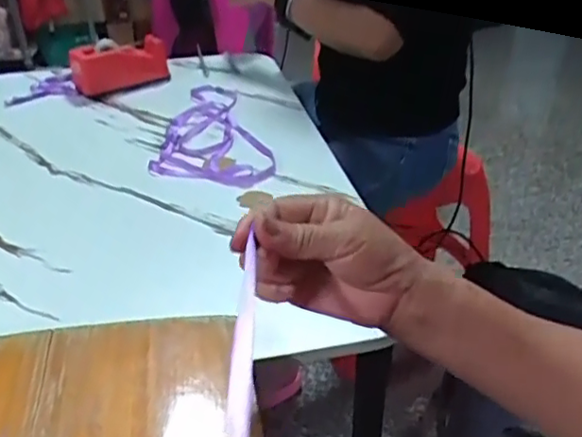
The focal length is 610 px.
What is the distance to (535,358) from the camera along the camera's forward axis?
404 mm

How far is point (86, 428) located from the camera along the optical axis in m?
0.389

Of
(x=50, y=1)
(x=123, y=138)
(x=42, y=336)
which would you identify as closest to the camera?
(x=42, y=336)

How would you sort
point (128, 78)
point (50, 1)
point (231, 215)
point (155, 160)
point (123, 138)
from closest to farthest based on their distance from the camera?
point (231, 215)
point (155, 160)
point (123, 138)
point (128, 78)
point (50, 1)

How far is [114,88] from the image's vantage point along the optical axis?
1006mm

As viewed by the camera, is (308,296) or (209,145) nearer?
(308,296)

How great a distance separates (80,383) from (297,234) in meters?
0.189

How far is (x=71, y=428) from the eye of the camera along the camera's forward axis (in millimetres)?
387

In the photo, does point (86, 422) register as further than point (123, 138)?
No

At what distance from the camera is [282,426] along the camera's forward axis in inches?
51.78

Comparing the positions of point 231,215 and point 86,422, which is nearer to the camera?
point 86,422

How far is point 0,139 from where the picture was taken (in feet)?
2.859

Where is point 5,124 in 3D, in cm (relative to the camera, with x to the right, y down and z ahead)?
(-42.9, -14.1, 91.9)

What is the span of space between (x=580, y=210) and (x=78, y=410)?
6.672 ft

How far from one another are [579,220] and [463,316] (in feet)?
6.101

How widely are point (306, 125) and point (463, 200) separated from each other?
560 millimetres

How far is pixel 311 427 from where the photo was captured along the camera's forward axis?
1.323 metres

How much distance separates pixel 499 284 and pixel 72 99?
0.772m

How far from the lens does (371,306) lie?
1.290 feet

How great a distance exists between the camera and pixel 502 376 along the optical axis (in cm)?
40.4

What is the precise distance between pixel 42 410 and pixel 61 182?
17.51 inches

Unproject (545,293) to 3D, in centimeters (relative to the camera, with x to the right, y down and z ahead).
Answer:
(43.4, 12.8, 104.3)

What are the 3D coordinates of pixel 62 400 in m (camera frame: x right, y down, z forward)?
(-0.150, 0.120, 0.403)
